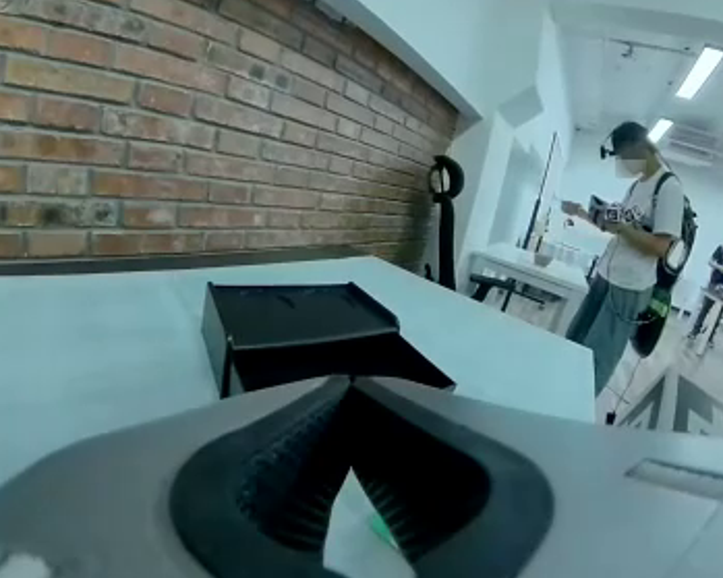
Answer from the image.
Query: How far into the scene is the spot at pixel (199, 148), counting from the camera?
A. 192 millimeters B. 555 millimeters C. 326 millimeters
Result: B.
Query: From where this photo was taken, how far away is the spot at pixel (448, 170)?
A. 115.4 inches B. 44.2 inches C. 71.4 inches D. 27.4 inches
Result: B.
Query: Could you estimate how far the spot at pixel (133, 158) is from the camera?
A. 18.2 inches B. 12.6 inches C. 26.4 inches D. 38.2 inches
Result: A.
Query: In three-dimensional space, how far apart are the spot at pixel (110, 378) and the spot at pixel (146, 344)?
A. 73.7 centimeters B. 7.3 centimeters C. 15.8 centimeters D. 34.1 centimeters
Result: B.
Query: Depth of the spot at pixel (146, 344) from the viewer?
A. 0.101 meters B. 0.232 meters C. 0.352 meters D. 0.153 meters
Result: C.
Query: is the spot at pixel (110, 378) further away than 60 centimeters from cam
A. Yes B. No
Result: B.
